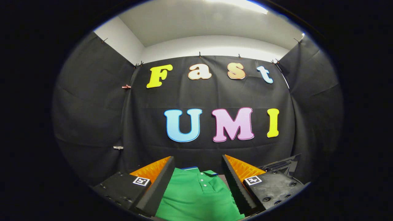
Quick sanity check: the spot at pixel (172, 119) more than 40 cm out from the camera?
Answer: Yes.
Compute the depth of the spot at pixel (119, 133) in camera coordinates.
Answer: ~70.7 cm.
Estimate depth: the spot at pixel (146, 153).
Answer: ~76.0 cm.
Work out how far the spot at pixel (230, 94) is from the camera's viewpoint.
Answer: ~84.8 cm.
Which is farther from the spot the photo was taken from, the spot at pixel (188, 42) or the spot at pixel (209, 87)?
Answer: The spot at pixel (188, 42).
